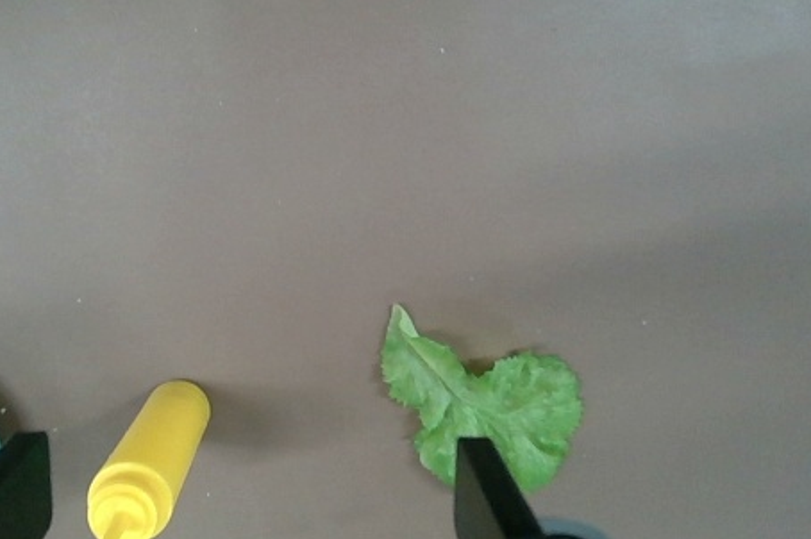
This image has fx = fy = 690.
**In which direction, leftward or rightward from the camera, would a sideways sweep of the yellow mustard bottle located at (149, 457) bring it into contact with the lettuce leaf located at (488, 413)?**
Rightward.

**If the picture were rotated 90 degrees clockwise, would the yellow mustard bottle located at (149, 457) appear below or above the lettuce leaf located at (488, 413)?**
Above.

